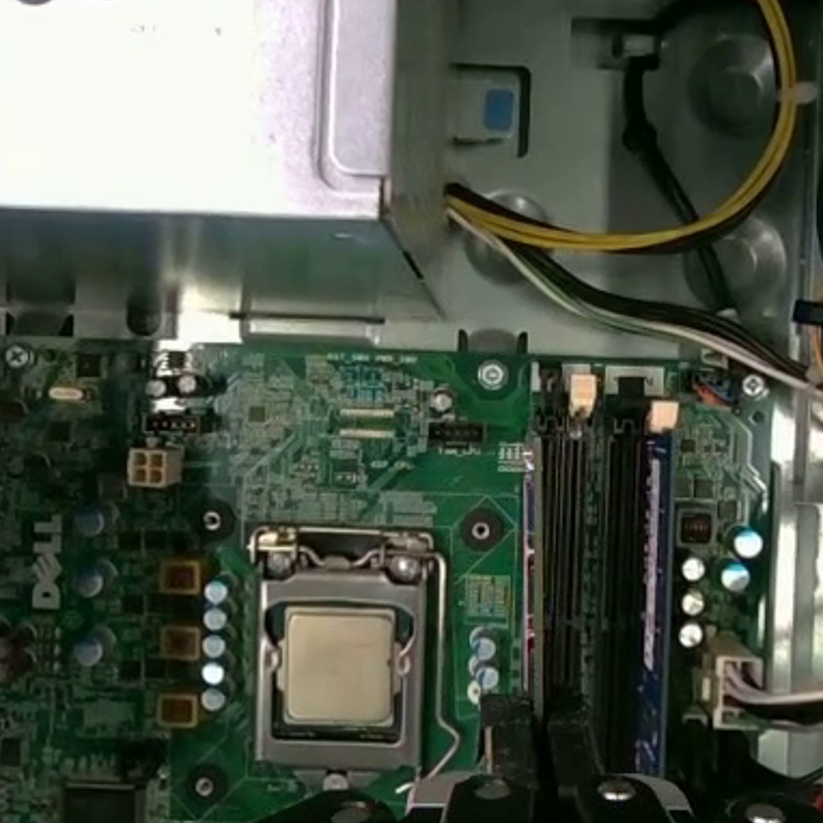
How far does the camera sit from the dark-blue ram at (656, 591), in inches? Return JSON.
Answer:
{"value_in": 8.8}
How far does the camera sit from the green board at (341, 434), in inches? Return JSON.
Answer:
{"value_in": 9.4}
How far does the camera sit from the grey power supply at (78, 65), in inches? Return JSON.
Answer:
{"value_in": 3.8}
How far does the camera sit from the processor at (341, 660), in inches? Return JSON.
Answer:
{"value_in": 9.1}
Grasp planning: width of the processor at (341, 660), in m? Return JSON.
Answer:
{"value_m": 0.031}
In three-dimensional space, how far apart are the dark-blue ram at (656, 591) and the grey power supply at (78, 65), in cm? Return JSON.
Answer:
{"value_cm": 18.0}
